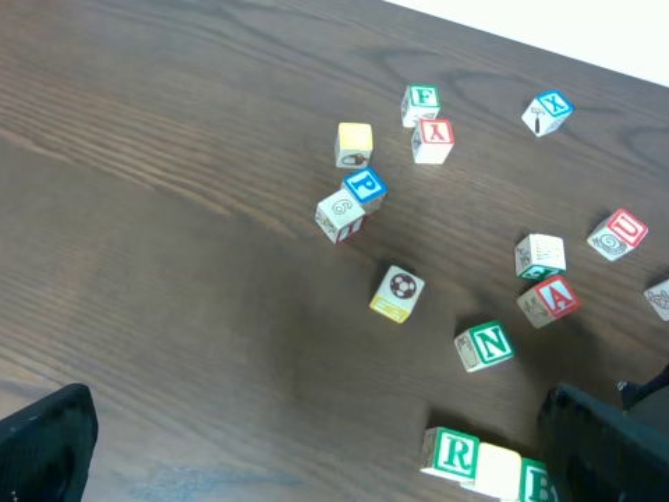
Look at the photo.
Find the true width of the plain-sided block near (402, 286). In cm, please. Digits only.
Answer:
3.0
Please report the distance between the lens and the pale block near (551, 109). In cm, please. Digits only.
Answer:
45.6
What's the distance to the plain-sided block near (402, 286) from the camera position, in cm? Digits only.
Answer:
35.7
